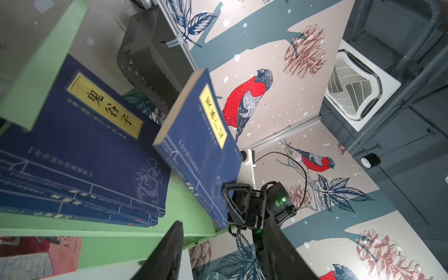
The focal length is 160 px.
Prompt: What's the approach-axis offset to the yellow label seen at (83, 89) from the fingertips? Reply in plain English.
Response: Only counting the approach direction, the yellow label seen at (83, 89) is forward of the fingertip plane by 11.5 centimetres.

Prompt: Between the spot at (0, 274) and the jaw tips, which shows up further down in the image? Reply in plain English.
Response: In the image, the spot at (0, 274) appears further down.

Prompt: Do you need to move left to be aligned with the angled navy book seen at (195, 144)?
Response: yes

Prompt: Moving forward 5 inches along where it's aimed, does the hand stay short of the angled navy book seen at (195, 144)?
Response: no

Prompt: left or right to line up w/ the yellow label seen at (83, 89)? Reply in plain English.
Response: The yellow label seen at (83, 89) is positioned to the gripper's left.

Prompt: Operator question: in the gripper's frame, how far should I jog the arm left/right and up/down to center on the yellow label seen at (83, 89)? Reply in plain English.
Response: In the end effector's frame, pointing the fingers straight at the yellow label seen at (83, 89) calls for a shift of 15.5 centimetres to the left and 5.4 centimetres up.

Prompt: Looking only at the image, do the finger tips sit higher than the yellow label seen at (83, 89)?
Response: No.

